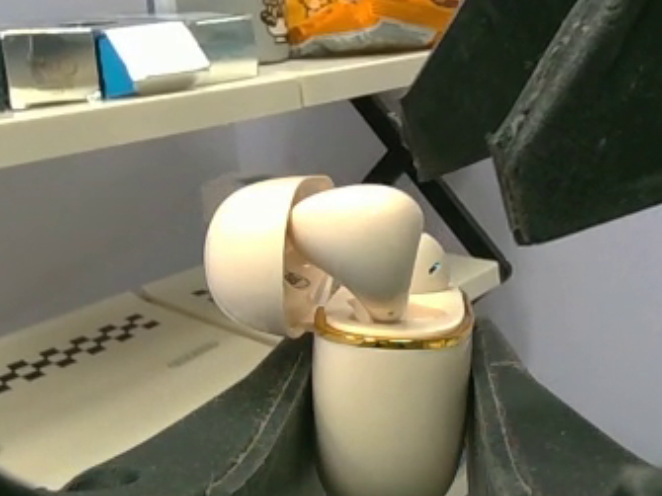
Estimate, in the real 3D scene, the distance from pixel (595, 368) to pixel (469, 24). (in metres)
Answer:
Around 0.701m
Estimate, in the real 3D scene, the distance from pixel (653, 455) to pixel (423, 107). (in metres)
Answer:
Around 0.740m
Estimate, in the real 3D scene, the distance from pixel (370, 234) to pixel (386, 135). (in metres)
Answer:
Around 0.691m
Give the depth of pixel (469, 24) relative to the camera. (in metres)
Answer:
Around 0.133m
Less than 1m from the camera: is that where pixel (595, 368) is? Answer yes or no.
Answer:
Yes
Estimate depth: pixel (653, 455). (in metres)
Answer:
Around 0.761m
Compute the depth of pixel (40, 461) in camera coordinates. (in metres)
Answer:
Around 0.480m
